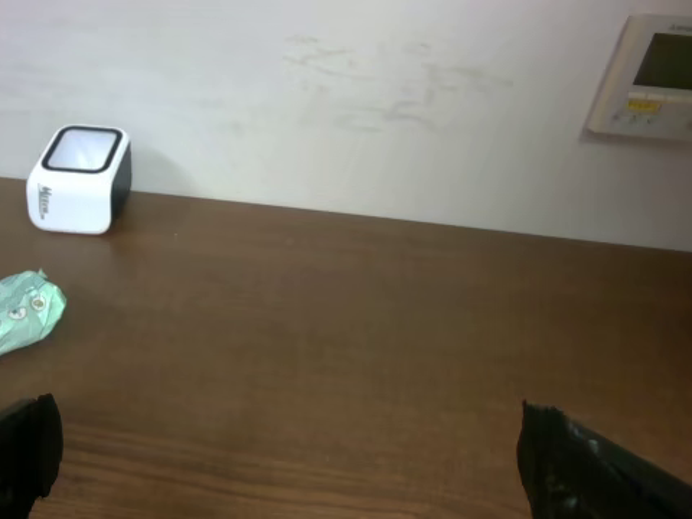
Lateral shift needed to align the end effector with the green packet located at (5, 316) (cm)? Should be 19.8 centimetres left.
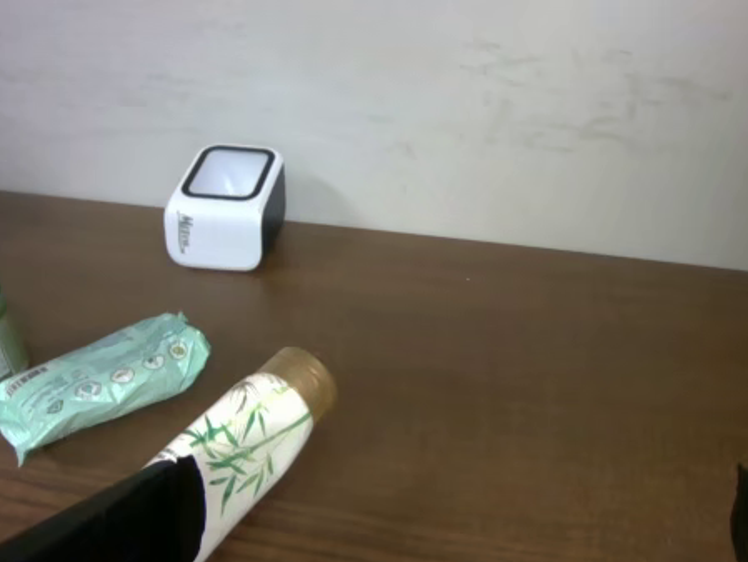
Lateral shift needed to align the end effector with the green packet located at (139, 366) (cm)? Should be 19.8 centimetres left.
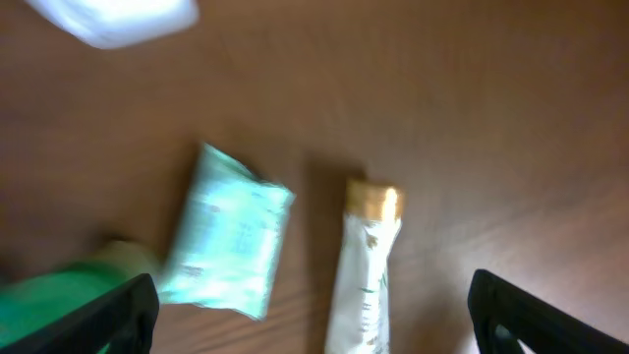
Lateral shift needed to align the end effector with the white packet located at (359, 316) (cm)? Should be 3.7 centimetres right.
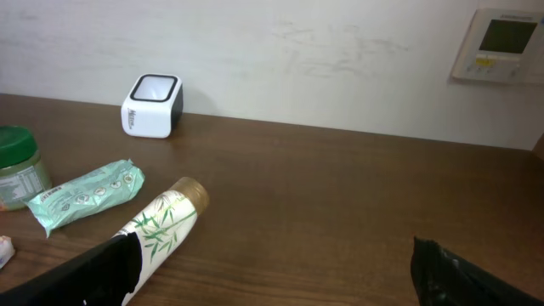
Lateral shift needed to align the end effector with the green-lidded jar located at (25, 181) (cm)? Should be 28.8 centimetres left.
